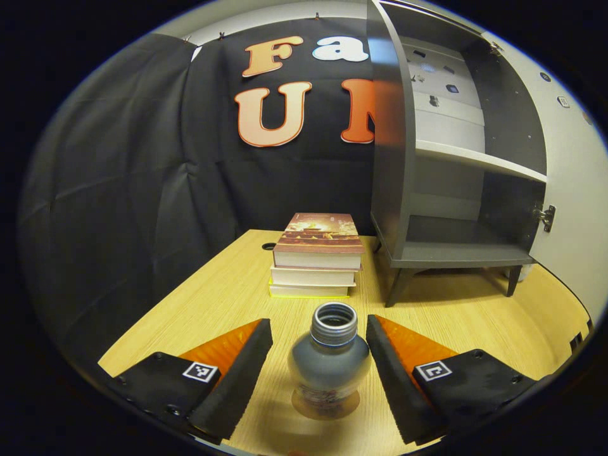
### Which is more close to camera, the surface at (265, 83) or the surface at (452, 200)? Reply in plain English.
Going with the surface at (452, 200).

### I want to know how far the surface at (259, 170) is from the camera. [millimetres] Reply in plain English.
Depth: 768 millimeters.

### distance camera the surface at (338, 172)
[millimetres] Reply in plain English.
About 691 millimeters.

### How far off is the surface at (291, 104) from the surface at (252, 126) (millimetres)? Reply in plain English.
Close to 184 millimeters.

